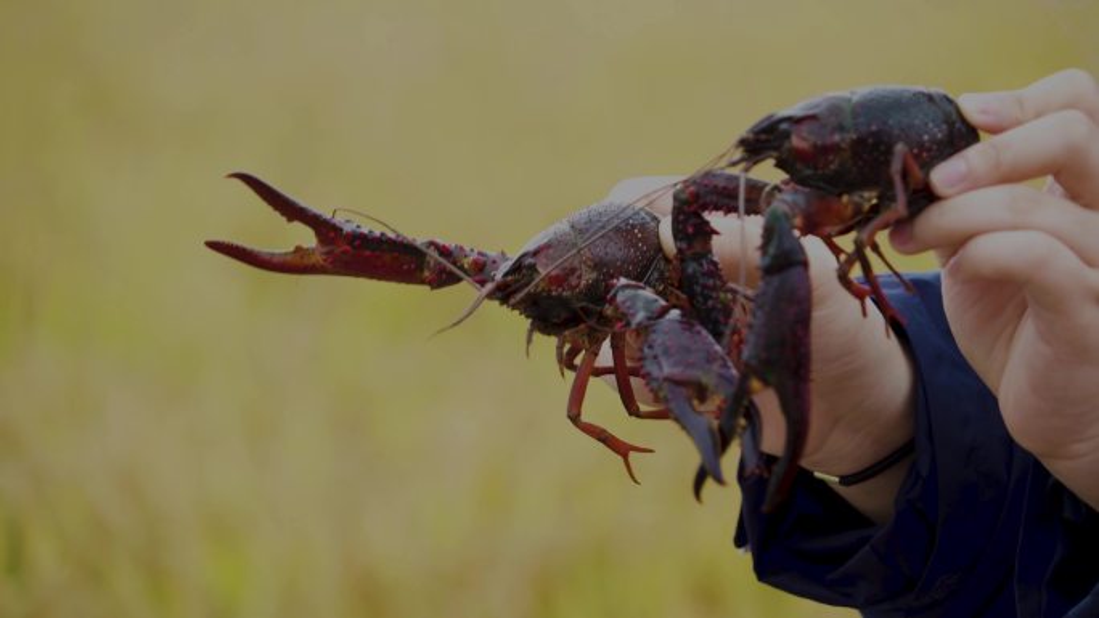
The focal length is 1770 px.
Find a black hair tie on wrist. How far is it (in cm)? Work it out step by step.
Location: (870, 467)
Edges: (826, 482), (915, 450)
Apparent size = sqrt((915 - 826)**2 + (482 - 450)**2) = 95 px
Physical size ~ 3.2 cm
Depth = focal length * physical size / apparent size = 1770 * 3.2 / 95 = 59.6 cm
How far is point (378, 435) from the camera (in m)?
0.802
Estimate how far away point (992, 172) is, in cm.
45.0
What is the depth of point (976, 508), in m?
0.589
